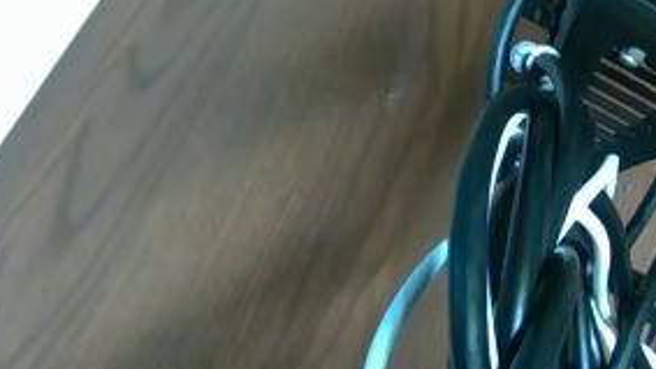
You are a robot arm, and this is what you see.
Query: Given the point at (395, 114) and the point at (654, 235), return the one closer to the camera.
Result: the point at (654, 235)
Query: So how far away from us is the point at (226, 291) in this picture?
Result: around 51.8 centimeters
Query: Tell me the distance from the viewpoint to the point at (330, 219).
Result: around 51.7 centimeters
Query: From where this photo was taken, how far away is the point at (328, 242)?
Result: around 51.0 centimeters
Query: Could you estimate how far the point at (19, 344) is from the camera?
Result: around 55.3 centimeters
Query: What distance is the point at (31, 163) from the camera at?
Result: around 63.7 centimeters
